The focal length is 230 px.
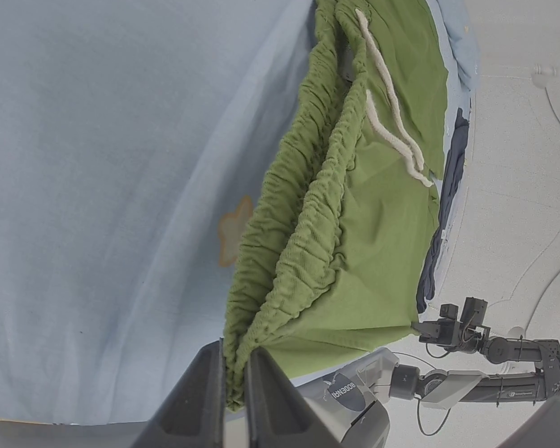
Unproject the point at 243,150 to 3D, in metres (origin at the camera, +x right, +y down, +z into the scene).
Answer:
(-0.017, -0.036, 0.110)

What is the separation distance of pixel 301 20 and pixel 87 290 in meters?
0.18

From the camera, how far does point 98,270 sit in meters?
0.07

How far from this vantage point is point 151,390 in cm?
10.0

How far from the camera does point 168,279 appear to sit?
0.313 feet

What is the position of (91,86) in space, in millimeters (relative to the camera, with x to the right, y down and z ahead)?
(-63, -49, 56)

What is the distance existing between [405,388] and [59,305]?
0.66 meters

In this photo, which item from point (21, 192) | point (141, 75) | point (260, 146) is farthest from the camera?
point (260, 146)

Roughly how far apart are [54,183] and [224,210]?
0.07 metres

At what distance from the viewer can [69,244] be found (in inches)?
2.44

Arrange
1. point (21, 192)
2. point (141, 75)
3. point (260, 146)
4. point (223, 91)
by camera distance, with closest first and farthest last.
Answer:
point (21, 192) → point (141, 75) → point (223, 91) → point (260, 146)

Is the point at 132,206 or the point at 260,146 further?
the point at 260,146

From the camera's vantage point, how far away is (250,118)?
10.8 cm

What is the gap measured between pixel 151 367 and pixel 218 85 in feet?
0.47

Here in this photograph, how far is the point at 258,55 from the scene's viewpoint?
0.337 feet

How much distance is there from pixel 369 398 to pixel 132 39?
1.489ft

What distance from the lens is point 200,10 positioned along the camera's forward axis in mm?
76

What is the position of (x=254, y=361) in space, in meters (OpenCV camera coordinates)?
(-0.007, 0.048, 0.074)

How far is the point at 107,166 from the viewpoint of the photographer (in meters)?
0.07

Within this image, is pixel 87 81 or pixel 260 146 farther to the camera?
pixel 260 146

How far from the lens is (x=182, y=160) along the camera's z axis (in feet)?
0.29

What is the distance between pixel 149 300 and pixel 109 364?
0.04 m

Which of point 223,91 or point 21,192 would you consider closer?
point 21,192
